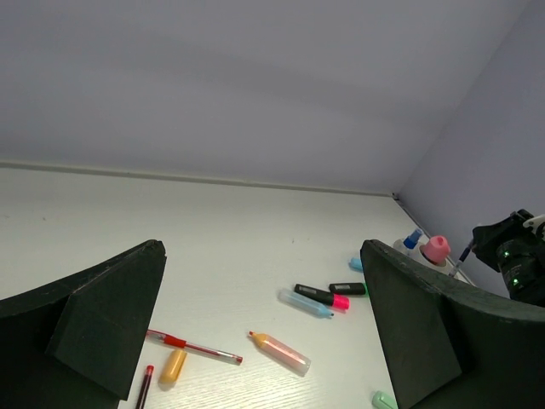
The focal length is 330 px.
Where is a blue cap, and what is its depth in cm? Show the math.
Position in the image: (411, 240)
Edge pixels: (406, 247), (421, 231)
Span in pixels = √((421 − 406)² + (247 − 231)²) = 22 px
Physical span ≈ 4.1 cm
Distance = focal length × physical span / span in pixels = 330 × 4.1 / 22 = 61.5 cm
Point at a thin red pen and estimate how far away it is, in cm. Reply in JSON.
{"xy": [157, 336], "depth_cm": 45.8}
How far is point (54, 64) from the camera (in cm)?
57.0
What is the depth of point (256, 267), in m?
0.63
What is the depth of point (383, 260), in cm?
12.3
